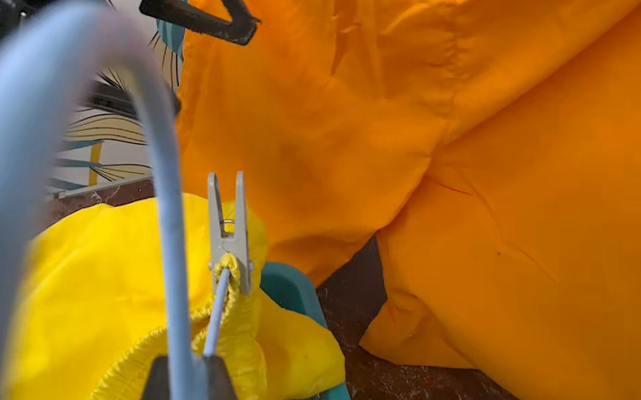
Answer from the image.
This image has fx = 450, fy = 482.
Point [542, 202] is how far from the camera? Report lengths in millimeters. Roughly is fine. 421 mm
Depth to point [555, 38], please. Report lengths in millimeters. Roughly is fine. 336 mm
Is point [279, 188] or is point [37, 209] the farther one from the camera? point [279, 188]
